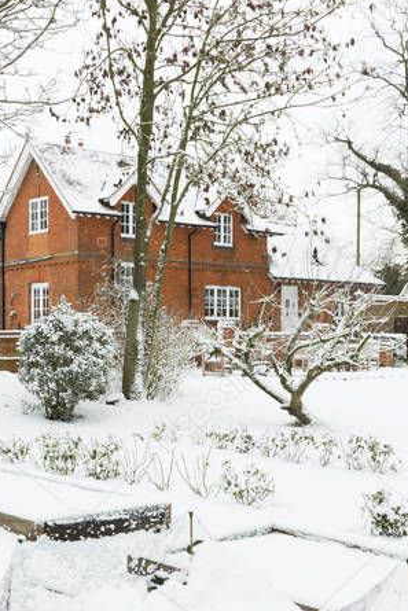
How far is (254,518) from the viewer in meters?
7.32

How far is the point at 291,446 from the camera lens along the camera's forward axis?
41.8ft

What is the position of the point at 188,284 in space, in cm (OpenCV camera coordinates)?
(-53, -65, 3051)

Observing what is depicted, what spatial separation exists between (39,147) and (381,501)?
2417 cm

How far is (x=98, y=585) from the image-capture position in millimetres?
3913

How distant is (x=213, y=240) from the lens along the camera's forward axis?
102 ft

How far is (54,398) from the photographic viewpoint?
1662cm

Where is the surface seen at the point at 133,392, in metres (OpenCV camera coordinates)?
(-1.44, 1.77, 18.02)

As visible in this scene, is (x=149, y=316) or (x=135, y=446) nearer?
(x=135, y=446)

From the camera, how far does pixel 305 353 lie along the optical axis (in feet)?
58.3

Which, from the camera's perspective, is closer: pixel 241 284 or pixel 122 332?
pixel 122 332

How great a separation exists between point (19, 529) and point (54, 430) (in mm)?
8628

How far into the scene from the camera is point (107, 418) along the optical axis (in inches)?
668

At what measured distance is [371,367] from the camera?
2702 centimetres

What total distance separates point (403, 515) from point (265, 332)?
30.9ft

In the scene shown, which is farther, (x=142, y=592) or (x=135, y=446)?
(x=135, y=446)

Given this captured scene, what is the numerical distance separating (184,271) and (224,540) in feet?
78.9

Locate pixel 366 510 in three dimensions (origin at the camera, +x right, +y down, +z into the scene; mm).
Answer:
(1429, 1795, 7655)

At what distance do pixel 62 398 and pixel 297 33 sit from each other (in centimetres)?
844

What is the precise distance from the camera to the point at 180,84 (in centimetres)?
1850

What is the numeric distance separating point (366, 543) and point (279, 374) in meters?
9.82

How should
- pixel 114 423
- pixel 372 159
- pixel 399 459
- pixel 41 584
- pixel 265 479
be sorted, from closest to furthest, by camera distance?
pixel 41 584 < pixel 265 479 < pixel 399 459 < pixel 114 423 < pixel 372 159

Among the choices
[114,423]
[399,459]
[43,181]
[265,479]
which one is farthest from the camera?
[43,181]
